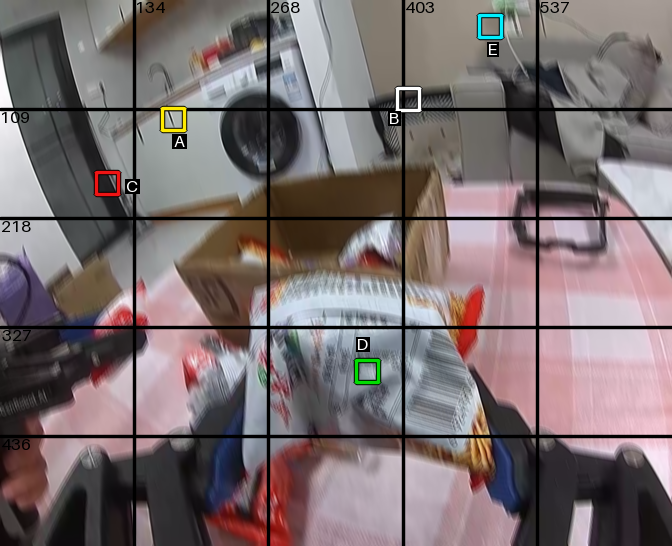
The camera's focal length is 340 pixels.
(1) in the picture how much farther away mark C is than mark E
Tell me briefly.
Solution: 3.0 ft, approximately.
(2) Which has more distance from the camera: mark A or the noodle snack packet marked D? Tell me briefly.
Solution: It would be mark A.
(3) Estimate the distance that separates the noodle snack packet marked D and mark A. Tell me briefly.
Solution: It's about 8.0 ft.
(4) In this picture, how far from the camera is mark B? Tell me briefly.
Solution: I'd say 6.1 ft.
